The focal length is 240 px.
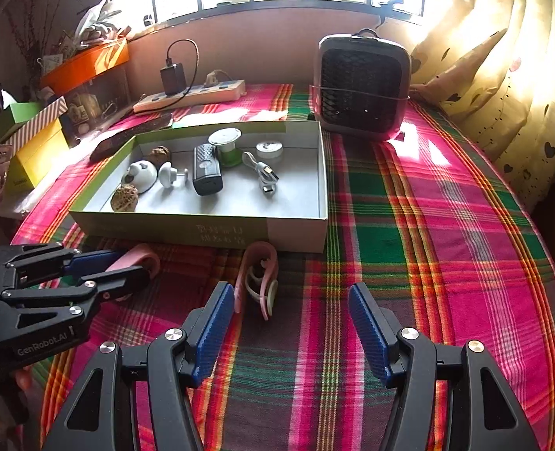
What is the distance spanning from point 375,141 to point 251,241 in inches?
8.37

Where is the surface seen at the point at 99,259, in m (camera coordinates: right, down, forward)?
(-0.136, 0.025, 0.144)

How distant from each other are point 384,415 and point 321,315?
0.076 m

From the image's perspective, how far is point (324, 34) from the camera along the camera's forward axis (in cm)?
41.7

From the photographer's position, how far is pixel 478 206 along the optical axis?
193mm

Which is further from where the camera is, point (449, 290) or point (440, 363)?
point (449, 290)

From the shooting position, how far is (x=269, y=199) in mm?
209

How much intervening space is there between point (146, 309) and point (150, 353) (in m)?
0.097

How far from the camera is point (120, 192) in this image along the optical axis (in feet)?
0.623

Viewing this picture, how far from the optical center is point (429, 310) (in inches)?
5.15

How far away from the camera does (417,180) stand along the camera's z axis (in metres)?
0.223

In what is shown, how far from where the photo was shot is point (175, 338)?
0.074 metres

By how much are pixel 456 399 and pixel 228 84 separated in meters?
0.524

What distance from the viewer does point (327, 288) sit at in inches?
5.93

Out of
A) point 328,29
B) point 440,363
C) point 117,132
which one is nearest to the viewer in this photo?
point 440,363

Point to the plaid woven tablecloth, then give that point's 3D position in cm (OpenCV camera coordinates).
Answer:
(428, 237), at (12.5, 1.0, 17.2)

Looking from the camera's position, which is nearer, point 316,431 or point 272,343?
point 316,431

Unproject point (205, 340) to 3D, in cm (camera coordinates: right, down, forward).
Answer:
(-2.6, 4.1, 7.7)
